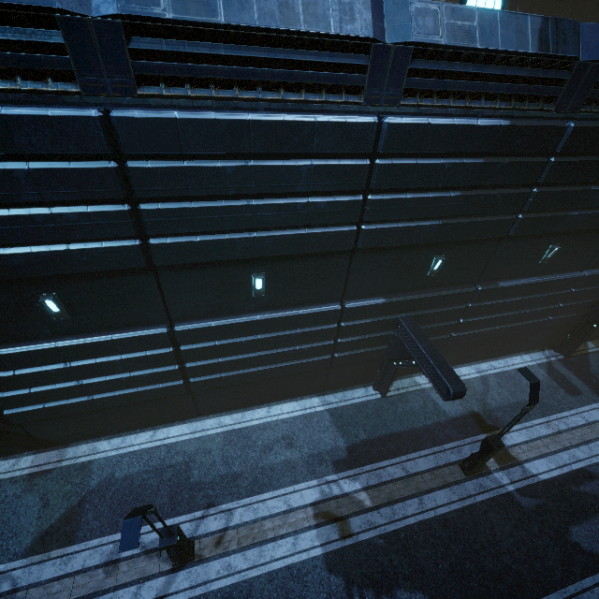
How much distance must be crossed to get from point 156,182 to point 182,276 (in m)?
2.80

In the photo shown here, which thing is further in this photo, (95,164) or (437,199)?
(437,199)

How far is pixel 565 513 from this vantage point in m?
11.5

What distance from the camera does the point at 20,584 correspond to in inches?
362

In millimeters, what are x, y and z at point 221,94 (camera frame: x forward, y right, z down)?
(6453, -1684, -4406)

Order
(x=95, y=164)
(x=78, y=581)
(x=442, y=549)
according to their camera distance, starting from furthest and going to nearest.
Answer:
(x=442, y=549), (x=78, y=581), (x=95, y=164)

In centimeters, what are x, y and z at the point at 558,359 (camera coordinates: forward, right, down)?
(1762, 1523, 355)

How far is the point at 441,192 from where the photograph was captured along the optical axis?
29.6 ft

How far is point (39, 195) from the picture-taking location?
6391mm

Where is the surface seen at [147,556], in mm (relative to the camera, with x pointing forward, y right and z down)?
(9836, -4995, 8437)

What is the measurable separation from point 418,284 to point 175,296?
881 cm

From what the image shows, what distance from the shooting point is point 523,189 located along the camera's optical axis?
9.77 meters

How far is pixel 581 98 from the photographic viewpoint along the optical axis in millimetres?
8656

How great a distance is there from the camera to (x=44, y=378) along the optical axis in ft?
31.4

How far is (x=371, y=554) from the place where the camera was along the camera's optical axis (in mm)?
10242

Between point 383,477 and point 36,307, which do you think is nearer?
point 36,307

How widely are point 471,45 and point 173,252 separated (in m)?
8.92

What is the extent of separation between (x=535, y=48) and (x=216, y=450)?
16.6m

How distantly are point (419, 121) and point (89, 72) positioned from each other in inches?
285

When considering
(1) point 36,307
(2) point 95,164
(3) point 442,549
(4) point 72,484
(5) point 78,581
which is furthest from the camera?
(4) point 72,484

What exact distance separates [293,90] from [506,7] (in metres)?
20.6

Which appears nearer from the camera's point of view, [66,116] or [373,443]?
[66,116]

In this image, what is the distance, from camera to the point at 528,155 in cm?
916
